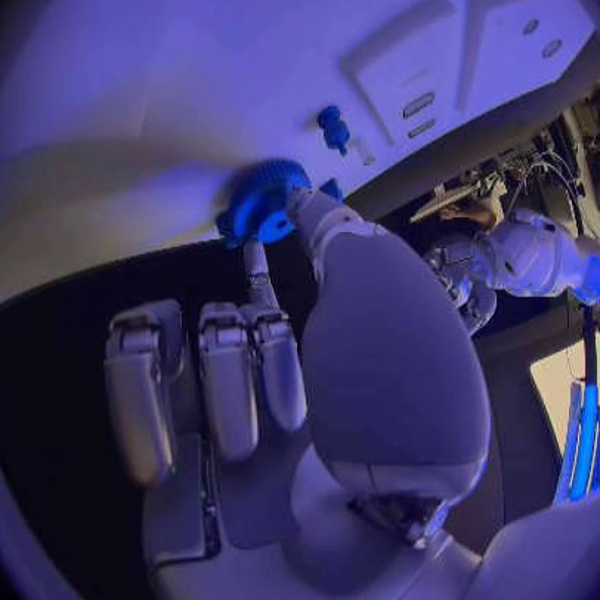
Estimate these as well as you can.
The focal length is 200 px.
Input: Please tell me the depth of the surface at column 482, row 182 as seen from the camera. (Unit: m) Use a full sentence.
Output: The range from the camera to the surface at column 482, row 182 is 0.95 m.
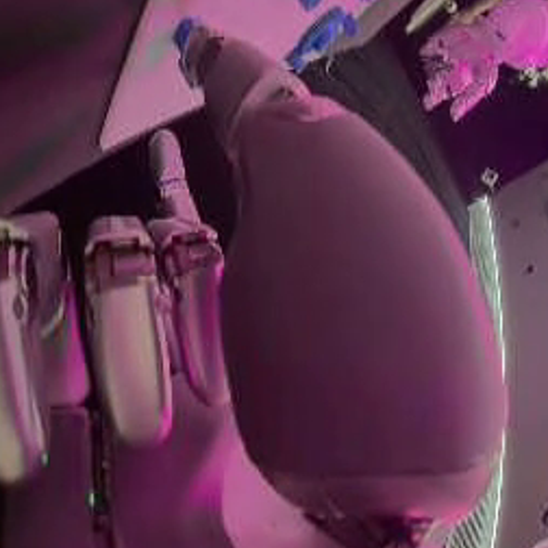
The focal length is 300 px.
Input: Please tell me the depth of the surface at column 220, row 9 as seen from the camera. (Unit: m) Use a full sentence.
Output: The range from the camera to the surface at column 220, row 9 is 0.10 m.
